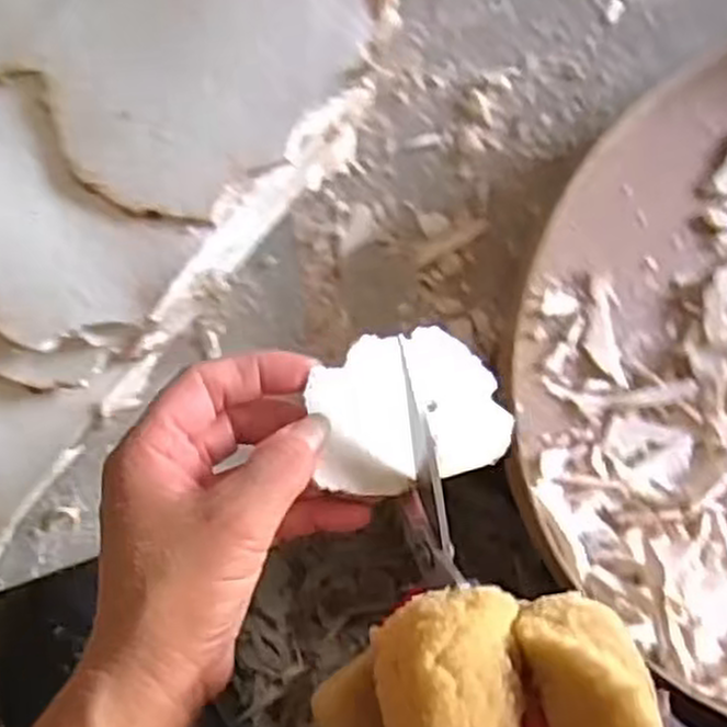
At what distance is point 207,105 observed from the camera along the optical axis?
1.201ft

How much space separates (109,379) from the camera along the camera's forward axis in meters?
0.371

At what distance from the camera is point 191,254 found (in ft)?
1.164

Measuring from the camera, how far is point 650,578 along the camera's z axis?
37.9 cm

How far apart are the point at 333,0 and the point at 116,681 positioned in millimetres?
265

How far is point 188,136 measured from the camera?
364 millimetres

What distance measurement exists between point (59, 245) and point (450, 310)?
7.11 inches

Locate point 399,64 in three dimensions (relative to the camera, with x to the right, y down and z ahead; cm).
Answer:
(1.3, -13.8, 46.4)

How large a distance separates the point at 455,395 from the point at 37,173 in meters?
0.194

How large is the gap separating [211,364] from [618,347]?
20.0 centimetres

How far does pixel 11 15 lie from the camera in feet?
1.257

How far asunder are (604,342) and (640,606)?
0.391 feet

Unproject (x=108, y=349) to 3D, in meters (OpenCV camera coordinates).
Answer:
(-0.108, -0.005, 0.363)

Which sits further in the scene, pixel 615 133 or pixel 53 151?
pixel 615 133

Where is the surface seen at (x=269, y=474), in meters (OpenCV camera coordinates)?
(-0.031, 0.037, 0.278)

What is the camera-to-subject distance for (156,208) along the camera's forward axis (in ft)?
1.180

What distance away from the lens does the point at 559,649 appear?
0.811 ft

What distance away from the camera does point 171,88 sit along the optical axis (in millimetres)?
369

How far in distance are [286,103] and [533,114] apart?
0.483 feet
